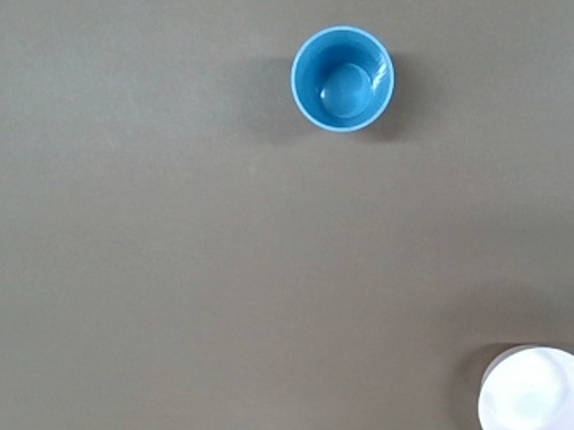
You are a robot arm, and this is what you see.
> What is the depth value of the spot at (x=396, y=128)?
608 mm or so.
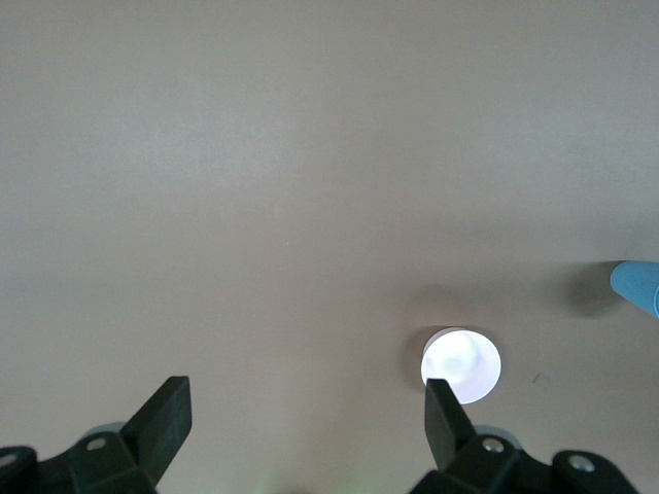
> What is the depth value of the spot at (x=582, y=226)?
600 mm or so.
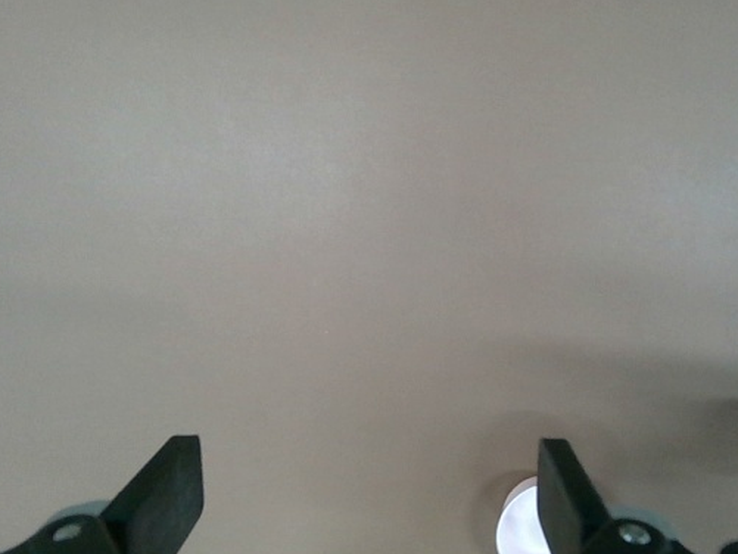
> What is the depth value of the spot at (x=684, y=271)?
588 mm or so.
